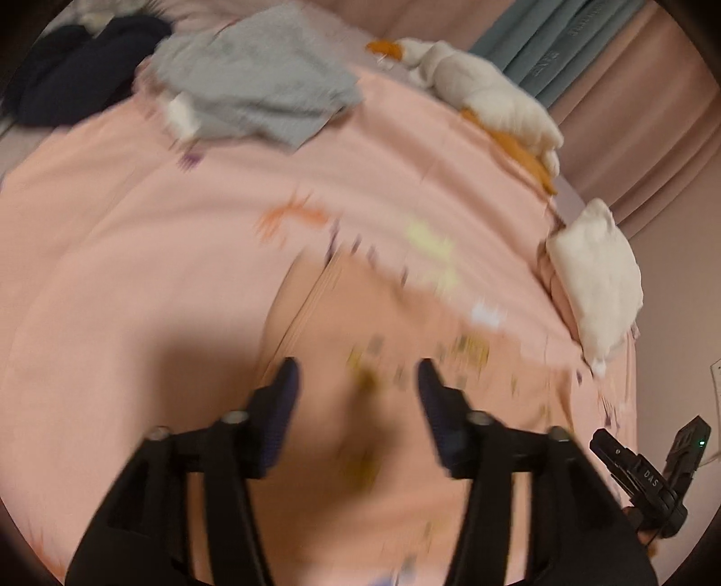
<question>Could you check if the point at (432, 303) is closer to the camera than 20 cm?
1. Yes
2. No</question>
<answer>2</answer>
